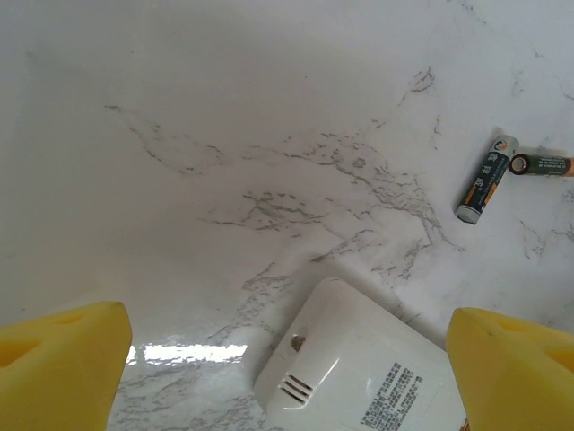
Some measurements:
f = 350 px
Forward distance along the gripper's pointing direction, fingertips to the face-down remote seen at (359,378)?
1.2 cm.

Do I correct left or right to get aligned with the face-down remote seen at (359,378)?
Right.

